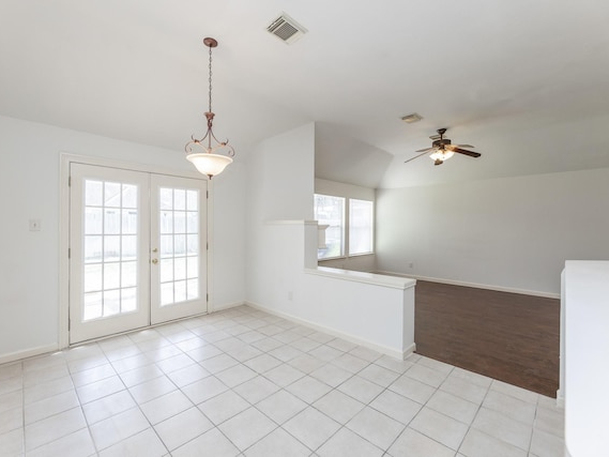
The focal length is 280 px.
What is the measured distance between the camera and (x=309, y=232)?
4.09 m

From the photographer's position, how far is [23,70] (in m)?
2.48

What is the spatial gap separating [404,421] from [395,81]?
3.25 meters

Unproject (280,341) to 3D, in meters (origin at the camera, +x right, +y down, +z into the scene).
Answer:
(-0.30, 1.42, 3.49)

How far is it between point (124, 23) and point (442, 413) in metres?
4.12

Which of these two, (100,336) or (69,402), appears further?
(100,336)

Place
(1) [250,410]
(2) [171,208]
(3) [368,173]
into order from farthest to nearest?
(3) [368,173]
(2) [171,208]
(1) [250,410]

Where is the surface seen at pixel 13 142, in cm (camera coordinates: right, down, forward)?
(-310, -91, 284)

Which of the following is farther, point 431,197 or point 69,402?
point 431,197

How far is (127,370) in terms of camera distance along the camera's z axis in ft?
8.99

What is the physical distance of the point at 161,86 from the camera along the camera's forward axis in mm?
3055

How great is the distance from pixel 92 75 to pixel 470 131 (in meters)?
5.24

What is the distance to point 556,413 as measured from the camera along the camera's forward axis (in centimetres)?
225

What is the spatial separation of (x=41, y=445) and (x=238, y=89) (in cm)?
361

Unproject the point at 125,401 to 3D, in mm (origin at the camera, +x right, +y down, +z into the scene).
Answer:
(-1495, 1445, 2269)

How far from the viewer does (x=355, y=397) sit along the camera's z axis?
7.93 feet

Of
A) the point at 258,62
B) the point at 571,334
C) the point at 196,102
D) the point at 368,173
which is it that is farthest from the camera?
the point at 368,173

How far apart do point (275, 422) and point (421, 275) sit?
253 inches

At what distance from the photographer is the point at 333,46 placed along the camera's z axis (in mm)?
2567

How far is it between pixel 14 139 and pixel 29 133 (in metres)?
0.15

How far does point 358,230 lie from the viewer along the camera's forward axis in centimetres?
790

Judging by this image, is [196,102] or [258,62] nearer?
[258,62]

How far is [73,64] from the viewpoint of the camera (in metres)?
2.57
